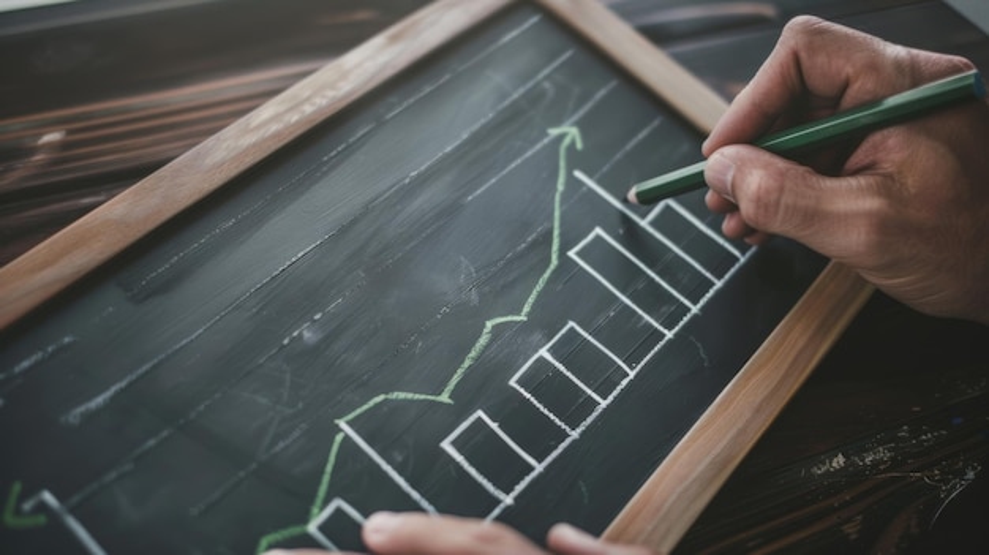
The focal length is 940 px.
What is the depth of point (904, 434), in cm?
41.0
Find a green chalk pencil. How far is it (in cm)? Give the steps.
Position in the image: (830, 132)
Endpoints: (627, 198), (981, 81)
Apparent size = √((981 - 627)² + (198 - 81)²) = 373 px
Physical size ≈ 15.0 cm
Distance from the camera = focal length · physical size / apparent size = 940 · 15.0 / 373 = 37.8 cm
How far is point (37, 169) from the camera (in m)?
0.411
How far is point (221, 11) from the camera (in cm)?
46.4
